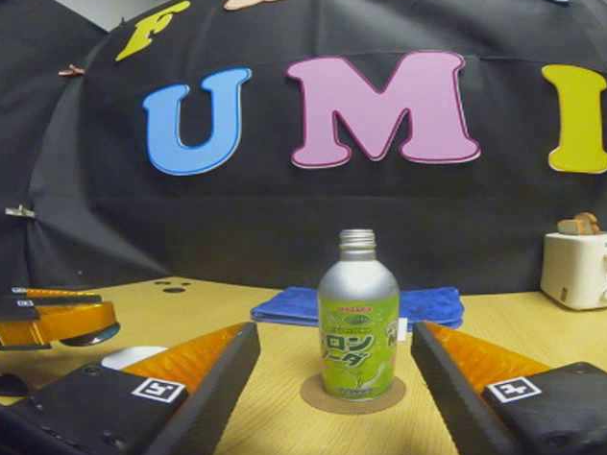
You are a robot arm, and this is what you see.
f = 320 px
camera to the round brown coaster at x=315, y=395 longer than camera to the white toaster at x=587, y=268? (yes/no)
no

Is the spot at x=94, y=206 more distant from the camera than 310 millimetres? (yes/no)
yes

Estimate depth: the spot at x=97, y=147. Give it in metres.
0.75

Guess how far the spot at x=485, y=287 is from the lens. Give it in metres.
0.55

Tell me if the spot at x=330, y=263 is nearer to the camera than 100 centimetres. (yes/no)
yes

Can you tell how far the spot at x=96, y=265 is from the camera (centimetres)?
68

